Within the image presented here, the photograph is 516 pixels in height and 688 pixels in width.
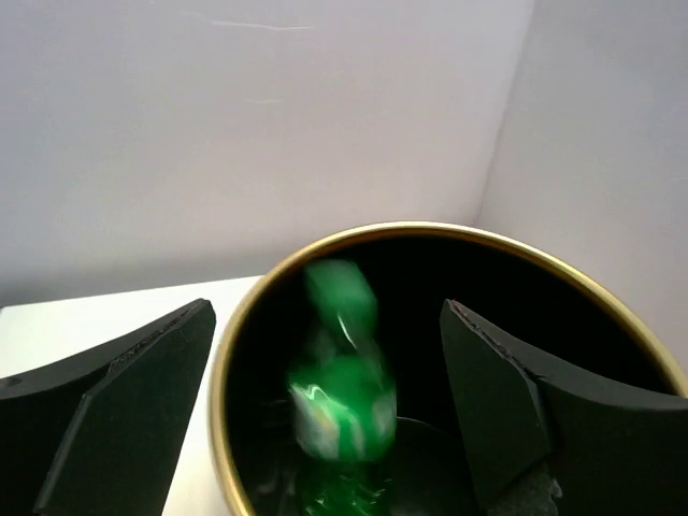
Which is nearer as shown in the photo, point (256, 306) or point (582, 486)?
point (582, 486)

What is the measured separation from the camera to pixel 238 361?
211 millimetres

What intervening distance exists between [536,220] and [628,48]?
21.1 cm

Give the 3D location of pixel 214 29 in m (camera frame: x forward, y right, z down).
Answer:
(0.431, -0.134, -0.243)

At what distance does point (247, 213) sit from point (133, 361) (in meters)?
0.509

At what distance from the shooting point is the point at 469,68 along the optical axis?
52.0 centimetres

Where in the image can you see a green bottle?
[344, 377]

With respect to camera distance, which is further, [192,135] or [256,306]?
[192,135]

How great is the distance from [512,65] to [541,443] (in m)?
0.560

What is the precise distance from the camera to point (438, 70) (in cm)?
51.3

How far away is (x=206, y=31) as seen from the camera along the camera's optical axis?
0.430m

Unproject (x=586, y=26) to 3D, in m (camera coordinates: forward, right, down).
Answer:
(0.409, 0.238, -0.234)

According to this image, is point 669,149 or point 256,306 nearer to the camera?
point 256,306

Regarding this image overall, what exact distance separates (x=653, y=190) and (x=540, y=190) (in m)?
0.156

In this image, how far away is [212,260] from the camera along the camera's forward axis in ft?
2.054

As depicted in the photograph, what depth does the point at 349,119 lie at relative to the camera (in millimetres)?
531

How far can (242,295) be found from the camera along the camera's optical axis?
584 mm

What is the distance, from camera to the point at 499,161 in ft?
1.945
